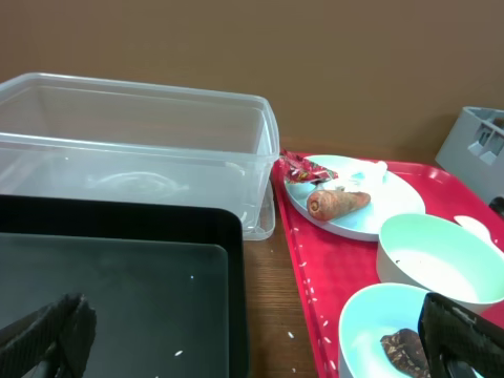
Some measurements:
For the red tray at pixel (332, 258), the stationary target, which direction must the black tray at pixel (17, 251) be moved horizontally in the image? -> Right.
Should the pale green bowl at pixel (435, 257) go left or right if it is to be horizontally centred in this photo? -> Left.
